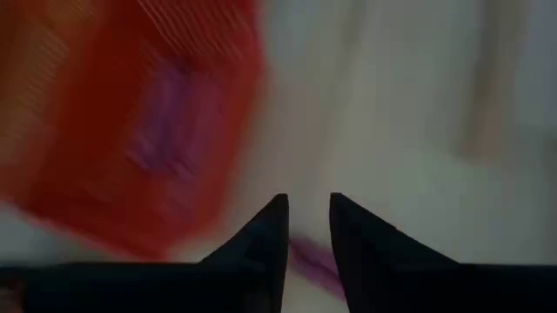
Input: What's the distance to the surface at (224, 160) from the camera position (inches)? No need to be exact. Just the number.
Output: 8
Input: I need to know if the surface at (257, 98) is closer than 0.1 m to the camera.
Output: no
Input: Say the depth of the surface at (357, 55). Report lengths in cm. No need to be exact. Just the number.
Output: 19
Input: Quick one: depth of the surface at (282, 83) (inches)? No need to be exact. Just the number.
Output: 8
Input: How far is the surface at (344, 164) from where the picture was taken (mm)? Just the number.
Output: 173
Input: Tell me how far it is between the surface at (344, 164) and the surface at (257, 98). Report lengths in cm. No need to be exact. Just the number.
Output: 8
